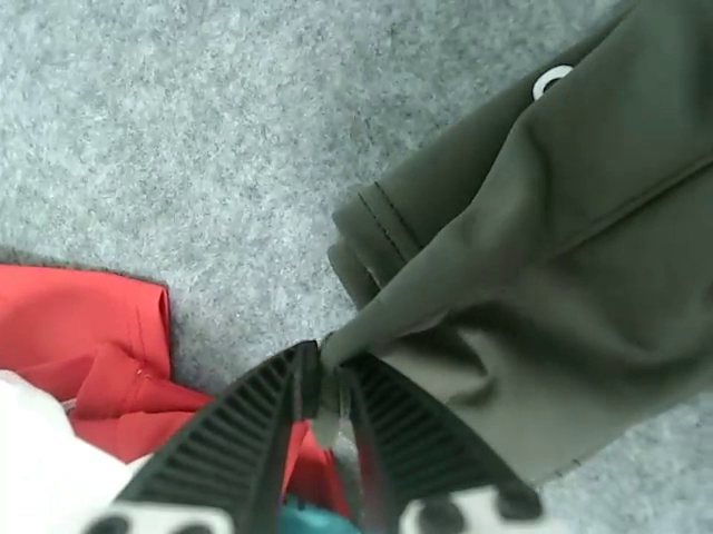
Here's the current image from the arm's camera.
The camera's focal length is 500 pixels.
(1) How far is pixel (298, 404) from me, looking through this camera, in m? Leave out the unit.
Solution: 0.115
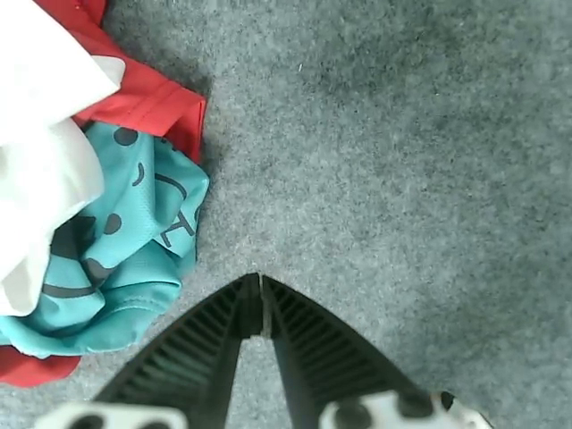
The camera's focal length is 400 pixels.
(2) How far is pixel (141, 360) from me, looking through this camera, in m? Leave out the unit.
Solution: 0.091
